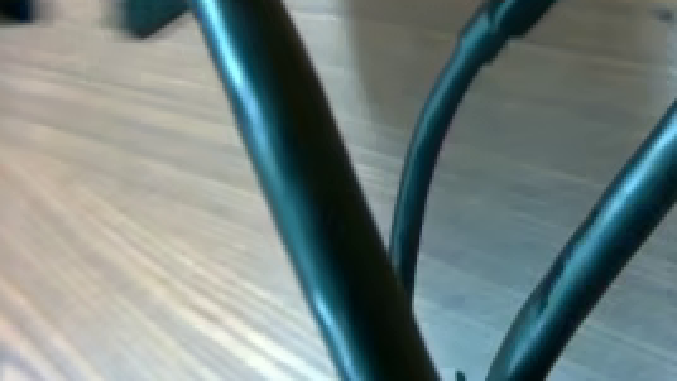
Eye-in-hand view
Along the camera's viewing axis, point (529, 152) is 20.9 centimetres out.
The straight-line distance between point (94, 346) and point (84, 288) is 2.7 centimetres.
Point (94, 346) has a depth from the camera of 40.5 centimetres.
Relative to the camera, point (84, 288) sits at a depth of 41.0 centimetres.
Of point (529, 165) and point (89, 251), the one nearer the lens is point (529, 165).
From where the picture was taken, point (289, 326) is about 29.1 centimetres away.
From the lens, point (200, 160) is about 32.9 centimetres away.
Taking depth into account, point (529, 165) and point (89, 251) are 25.4 centimetres apart.
